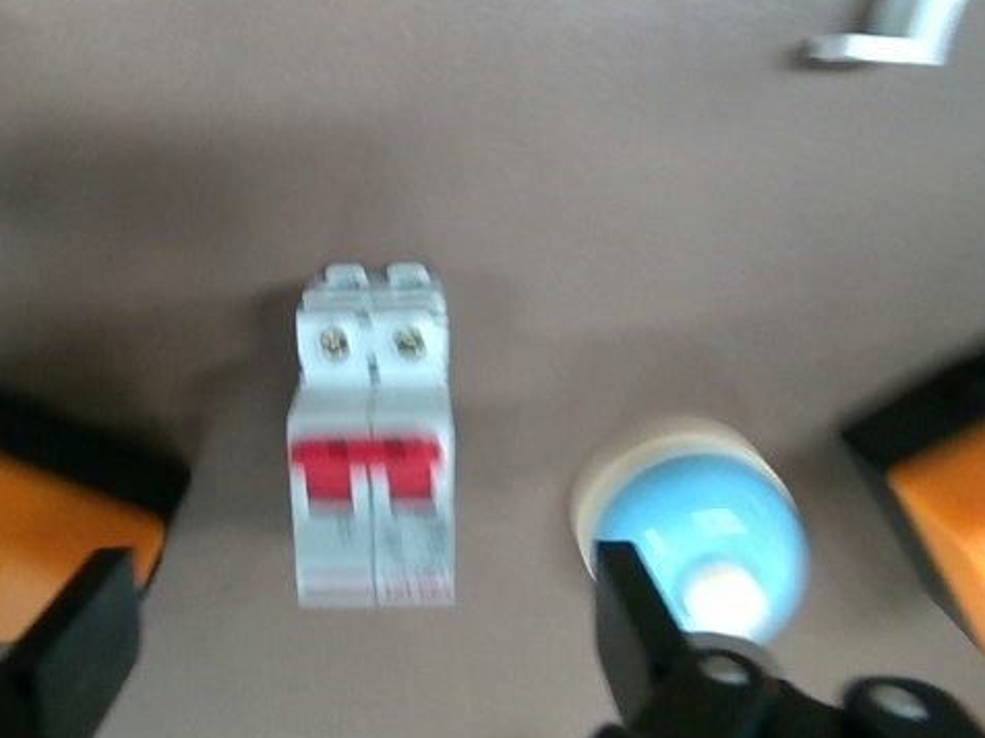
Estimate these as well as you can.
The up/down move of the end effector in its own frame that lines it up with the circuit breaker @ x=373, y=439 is 2.2 cm up.
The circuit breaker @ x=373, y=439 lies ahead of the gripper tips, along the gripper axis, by 1.0 cm.
